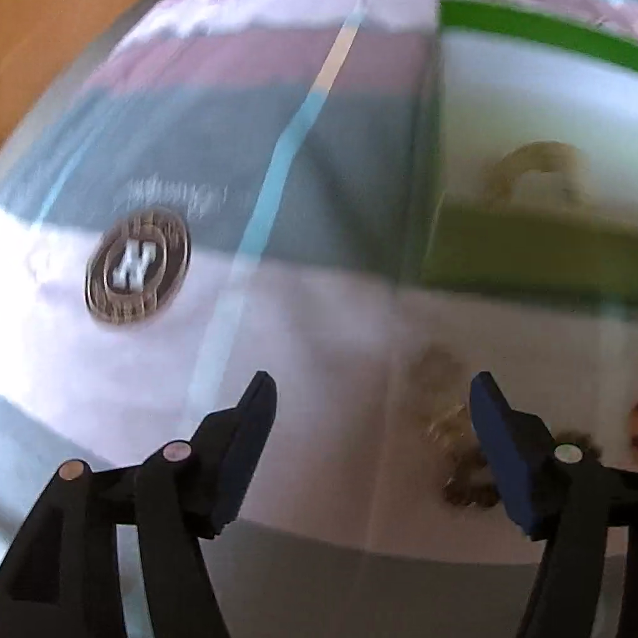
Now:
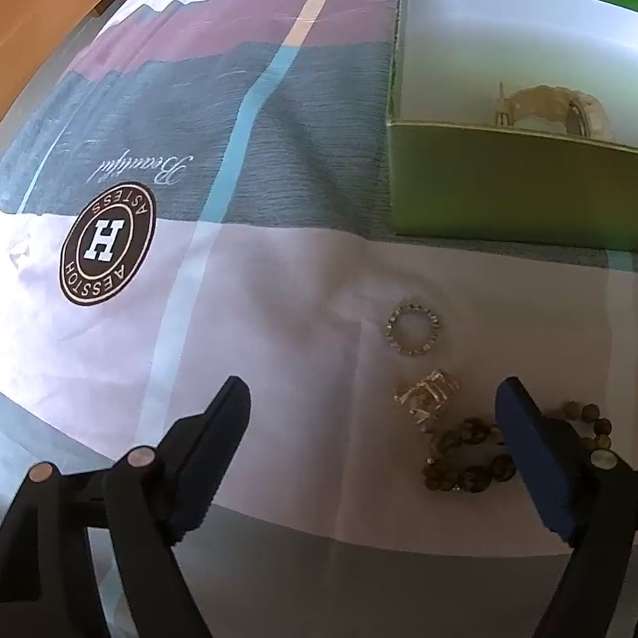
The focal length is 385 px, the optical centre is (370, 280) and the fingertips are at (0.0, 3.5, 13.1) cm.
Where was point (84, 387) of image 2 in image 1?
[112, 406]
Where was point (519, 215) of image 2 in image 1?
[530, 273]
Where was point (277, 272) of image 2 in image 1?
[314, 313]
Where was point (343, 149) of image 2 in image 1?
[374, 200]
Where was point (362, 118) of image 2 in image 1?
[391, 172]
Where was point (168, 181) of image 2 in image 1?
[202, 211]
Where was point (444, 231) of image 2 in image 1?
[465, 280]
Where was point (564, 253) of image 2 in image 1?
[565, 302]
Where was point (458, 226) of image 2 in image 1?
[478, 277]
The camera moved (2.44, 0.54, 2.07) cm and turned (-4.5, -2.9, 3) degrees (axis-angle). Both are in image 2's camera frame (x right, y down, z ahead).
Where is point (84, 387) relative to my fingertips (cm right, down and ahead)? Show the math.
In image 1: (112, 406)
Lens distortion: too large to triangulate
Depth ≈ 15.6 cm
Right of the camera ≈ -15.2 cm
Down from the camera ≈ 5.7 cm
From the fingertips = (right, down, depth) - fingertips = (-15.2, 5.7, 15.6) - (0.0, 3.5, 13.1) = (-15.2, 2.2, 2.5) cm
Would closing now pinch that exact spot? no
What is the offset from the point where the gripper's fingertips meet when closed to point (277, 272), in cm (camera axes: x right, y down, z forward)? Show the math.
In image 1: (314, 313)
Lens distortion: small
Corrected for the turn = (314, 313) rotated by (4.5, 2.9, -3) degrees = (335, 285)
Parallax in x = 335 - 277 = 58 px
Pixels from centre = 335 - 370 = -35 px
Depth = (focal length × move right - pixels from centre × move ahead) / parallax = (385 × 2.44 - (-35) × 2.07) / 58 = (939.4 - (-72.45)) / 58 = 1011.85 / 58 = 17.4 cm
Right of the camera = (x - centre x) × depth / focal length = (277 - 370) × 17.4 / 385 = -4.2 cm
Down from the camera = (y - centre y) × depth / focal length = (272 - 280) × 17.4 / 385 = -0.4 cm
From the fingertips = (right, down, depth) - fingertips = (-4.2, -0.4, 17.4) - (0.0, 3.5, 13.1) = (-4.2, -3.9, 4.3) cm
Would closing now pinch that exact spot? no
